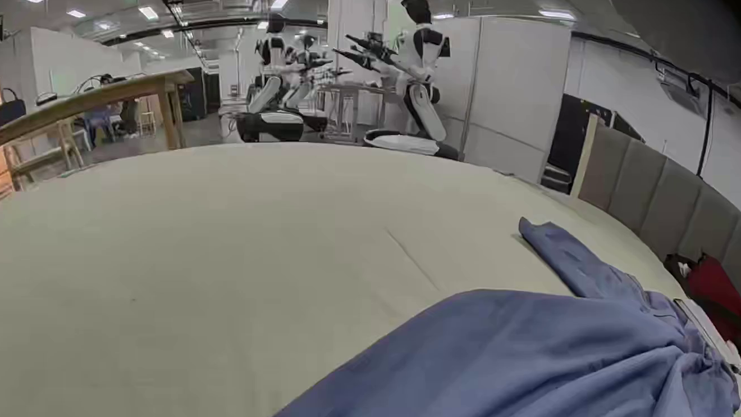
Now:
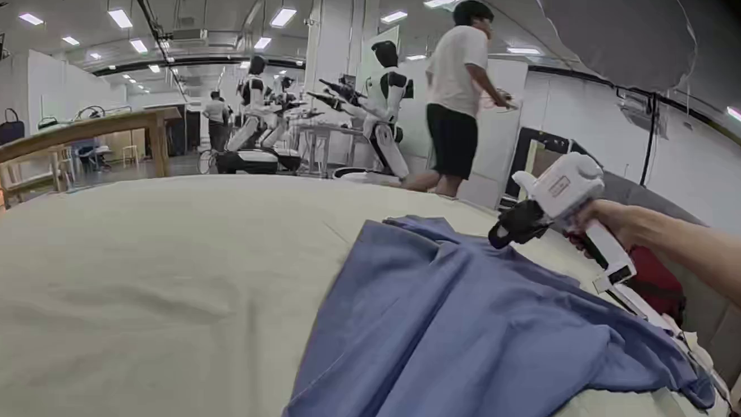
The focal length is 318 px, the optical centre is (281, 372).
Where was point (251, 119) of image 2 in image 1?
[272, 80]
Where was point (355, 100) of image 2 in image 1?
[386, 57]
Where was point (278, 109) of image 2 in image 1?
[301, 68]
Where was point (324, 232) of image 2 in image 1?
[392, 249]
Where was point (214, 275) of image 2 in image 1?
[222, 380]
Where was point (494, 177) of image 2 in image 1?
[538, 146]
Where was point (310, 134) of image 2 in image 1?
[336, 93]
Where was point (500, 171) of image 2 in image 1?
[544, 140]
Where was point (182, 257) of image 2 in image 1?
[170, 320]
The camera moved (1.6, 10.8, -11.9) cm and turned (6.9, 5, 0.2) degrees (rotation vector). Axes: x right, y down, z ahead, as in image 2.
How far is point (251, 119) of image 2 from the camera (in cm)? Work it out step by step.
Match in image 1: (272, 80)
Lens distortion: too large to triangulate
Estimated depth ≈ 279.5 cm
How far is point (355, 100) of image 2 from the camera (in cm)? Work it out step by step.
Match in image 1: (386, 57)
Lens distortion: too large to triangulate
Estimated depth ≈ 167.7 cm
